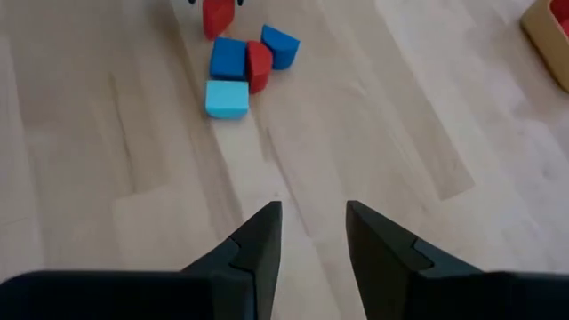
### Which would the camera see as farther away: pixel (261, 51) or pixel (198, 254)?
pixel (261, 51)

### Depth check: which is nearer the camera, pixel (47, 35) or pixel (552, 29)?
pixel (47, 35)

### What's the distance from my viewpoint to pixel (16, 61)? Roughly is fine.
242 mm

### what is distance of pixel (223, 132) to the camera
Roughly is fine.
260 mm

